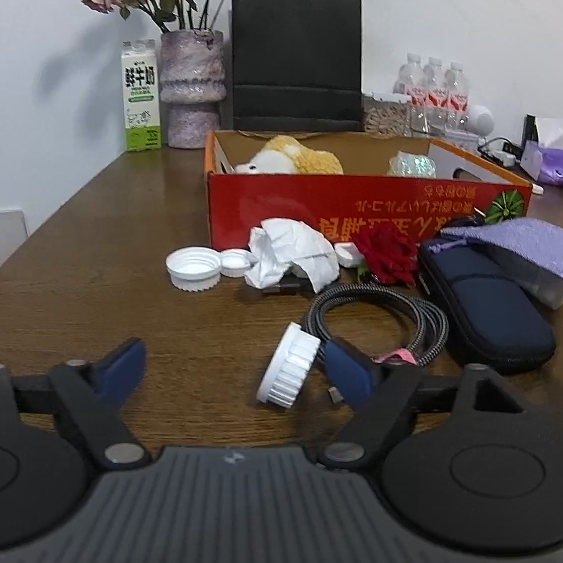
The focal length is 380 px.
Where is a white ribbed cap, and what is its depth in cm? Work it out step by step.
Position in the image: (289, 370)
Opposite edges: (270, 359), (307, 376)
Apparent span = √((307 − 270)² + (376 − 359)²) = 41 px
Actual span ≈ 1.8 cm
Depth = focal length × actual span / apparent span = 380 × 1.8 / 41 = 16.7 cm
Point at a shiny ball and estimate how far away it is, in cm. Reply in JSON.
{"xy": [412, 165], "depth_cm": 41.1}
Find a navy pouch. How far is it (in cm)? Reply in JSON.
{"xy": [485, 312], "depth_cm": 19.3}
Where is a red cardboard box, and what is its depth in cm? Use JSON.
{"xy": [370, 211], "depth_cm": 29.4}
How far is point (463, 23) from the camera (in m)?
0.670
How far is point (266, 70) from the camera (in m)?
0.660
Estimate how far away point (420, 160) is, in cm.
41.4
